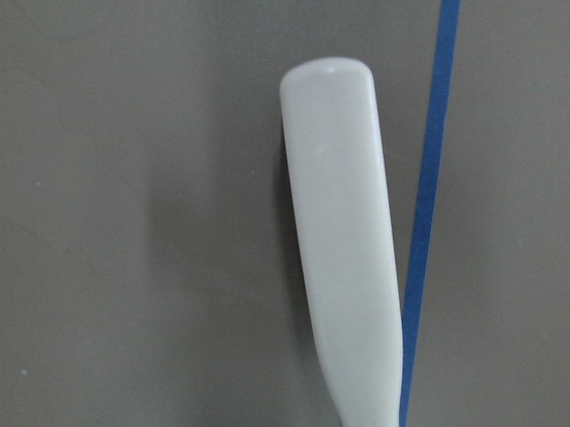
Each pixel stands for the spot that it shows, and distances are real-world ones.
Straight-line distance, point (x=430, y=109) to point (x=515, y=408): 17.9 cm.
The distance separating point (x=152, y=46) and point (x=226, y=140) is roughly 6.0 cm.
Point (x=430, y=109) has a depth from the camera of 21.9 cm.
Between point (x=258, y=393) and point (x=108, y=16), the distance is 21.7 cm.
Point (x=108, y=16) sits 20.8 cm from the camera.
The distance from the camera to point (x=152, y=46) is 21.0 cm.
